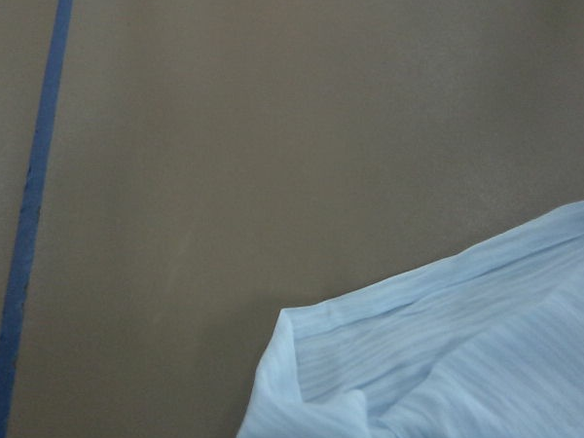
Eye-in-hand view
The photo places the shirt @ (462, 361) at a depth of 7.2 inches.
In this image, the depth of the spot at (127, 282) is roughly 8.3 inches.
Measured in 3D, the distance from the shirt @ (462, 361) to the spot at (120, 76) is 9.1 inches.
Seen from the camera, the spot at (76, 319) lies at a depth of 8.0 inches.
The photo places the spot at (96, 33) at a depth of 10.8 inches.
